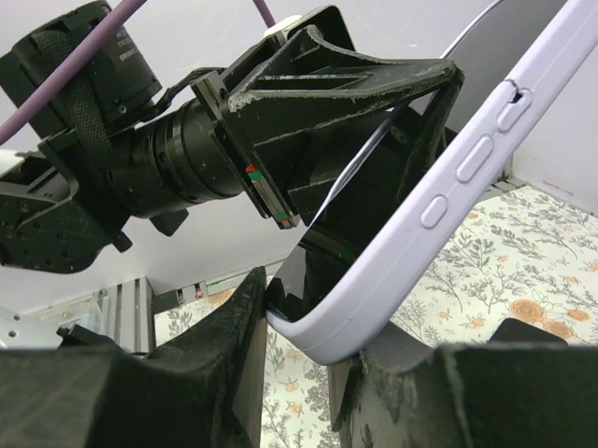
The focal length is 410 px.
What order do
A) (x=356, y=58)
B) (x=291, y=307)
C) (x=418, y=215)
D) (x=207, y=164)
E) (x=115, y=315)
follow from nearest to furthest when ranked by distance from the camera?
(x=418, y=215) → (x=291, y=307) → (x=356, y=58) → (x=207, y=164) → (x=115, y=315)

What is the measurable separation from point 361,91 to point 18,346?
35.7cm

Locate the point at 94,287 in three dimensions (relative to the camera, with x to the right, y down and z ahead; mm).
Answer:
(-347, 109, 682)

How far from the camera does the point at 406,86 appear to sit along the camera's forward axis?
136 mm

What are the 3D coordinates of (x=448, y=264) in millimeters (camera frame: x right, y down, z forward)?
(223, 61, 604)

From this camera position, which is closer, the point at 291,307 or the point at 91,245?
the point at 291,307

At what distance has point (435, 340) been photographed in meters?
0.491

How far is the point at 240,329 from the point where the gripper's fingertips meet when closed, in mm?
60

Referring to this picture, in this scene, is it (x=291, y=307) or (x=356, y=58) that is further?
(x=356, y=58)

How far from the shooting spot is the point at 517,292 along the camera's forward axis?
53.6cm

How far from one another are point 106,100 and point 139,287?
0.523m

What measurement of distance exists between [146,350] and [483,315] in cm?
44.9

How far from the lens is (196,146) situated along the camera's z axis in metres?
0.206

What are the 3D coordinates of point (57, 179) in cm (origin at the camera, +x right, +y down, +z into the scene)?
(-15.1, -2.8, 25.0)

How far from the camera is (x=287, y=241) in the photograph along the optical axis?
2.494 ft

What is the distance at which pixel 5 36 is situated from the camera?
1.590 ft

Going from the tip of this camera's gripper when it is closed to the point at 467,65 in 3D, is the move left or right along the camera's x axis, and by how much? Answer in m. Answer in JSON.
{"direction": "right", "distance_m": 0.055}

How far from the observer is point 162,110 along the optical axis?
23.1 centimetres

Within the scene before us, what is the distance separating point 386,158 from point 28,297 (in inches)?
27.73

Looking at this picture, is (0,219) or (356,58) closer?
(356,58)

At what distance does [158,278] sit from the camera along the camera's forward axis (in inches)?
28.00

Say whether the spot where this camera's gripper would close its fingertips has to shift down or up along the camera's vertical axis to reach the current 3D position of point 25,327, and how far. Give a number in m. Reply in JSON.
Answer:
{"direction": "down", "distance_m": 0.071}

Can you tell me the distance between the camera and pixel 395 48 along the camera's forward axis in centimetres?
65.4

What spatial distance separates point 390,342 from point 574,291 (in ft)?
1.835

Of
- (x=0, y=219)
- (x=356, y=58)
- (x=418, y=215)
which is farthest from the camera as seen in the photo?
(x=0, y=219)

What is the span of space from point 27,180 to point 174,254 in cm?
45.6

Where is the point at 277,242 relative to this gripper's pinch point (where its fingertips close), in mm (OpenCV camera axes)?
(-39, 14, 607)
